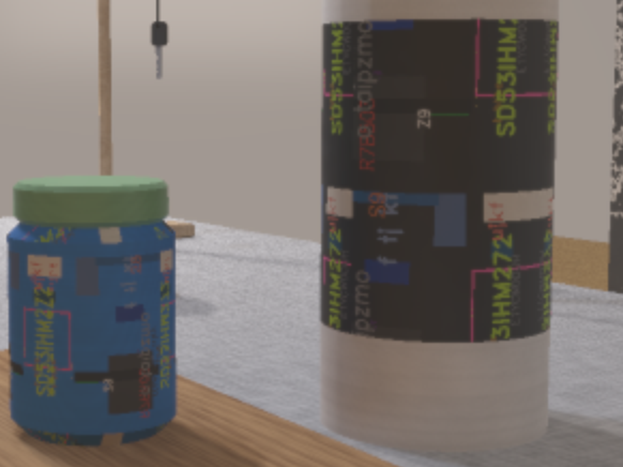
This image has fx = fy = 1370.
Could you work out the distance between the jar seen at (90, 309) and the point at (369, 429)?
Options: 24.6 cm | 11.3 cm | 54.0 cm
11.3 cm
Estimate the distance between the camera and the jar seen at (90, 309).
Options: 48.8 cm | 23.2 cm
48.8 cm
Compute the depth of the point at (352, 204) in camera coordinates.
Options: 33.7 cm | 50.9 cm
50.9 cm
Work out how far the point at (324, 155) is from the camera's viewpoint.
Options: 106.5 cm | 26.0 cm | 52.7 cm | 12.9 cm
52.7 cm
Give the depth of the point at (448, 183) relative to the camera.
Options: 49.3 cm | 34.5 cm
49.3 cm
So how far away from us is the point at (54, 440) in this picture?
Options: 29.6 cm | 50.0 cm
50.0 cm
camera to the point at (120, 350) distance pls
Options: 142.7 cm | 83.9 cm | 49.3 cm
49.3 cm
